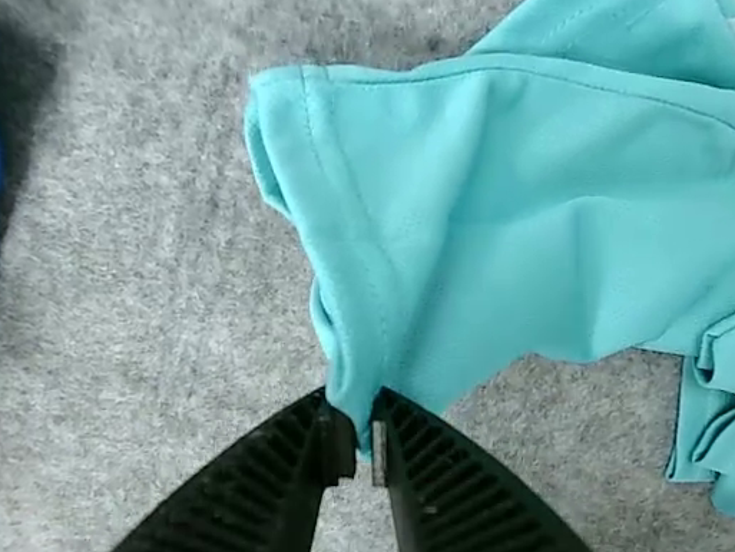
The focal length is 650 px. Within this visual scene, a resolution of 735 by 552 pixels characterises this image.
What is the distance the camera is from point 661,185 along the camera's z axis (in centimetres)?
16.9

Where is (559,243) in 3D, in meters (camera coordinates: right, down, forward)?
(0.051, -0.009, 0.171)

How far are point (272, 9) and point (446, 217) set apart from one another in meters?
0.07

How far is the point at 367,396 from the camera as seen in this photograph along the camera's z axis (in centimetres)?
14.1

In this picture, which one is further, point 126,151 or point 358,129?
point 126,151

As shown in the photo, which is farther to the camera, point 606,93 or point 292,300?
point 292,300

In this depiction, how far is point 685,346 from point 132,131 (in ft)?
0.57

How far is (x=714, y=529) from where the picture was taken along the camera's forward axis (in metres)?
0.25

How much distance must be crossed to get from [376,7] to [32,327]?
149 mm

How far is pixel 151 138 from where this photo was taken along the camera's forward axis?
19.0 cm

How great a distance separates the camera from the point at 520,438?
9.11 inches

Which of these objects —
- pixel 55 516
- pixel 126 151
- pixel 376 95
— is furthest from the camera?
pixel 55 516

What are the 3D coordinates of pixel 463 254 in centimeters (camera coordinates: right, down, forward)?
(2.5, -0.6, 16.7)

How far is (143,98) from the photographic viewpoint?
18.5cm

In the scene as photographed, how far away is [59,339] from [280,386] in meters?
0.07

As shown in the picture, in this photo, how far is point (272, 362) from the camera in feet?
0.72

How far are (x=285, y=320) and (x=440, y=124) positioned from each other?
88mm

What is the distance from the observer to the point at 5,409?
0.757ft

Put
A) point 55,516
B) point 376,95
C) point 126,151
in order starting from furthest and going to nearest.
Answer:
point 55,516 → point 126,151 → point 376,95

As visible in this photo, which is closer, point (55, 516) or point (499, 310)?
point (499, 310)

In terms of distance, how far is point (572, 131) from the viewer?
6.27 inches

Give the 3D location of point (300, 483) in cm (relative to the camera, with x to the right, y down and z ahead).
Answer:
(-1.1, 3.4, 10.6)

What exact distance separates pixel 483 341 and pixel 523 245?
0.03 m
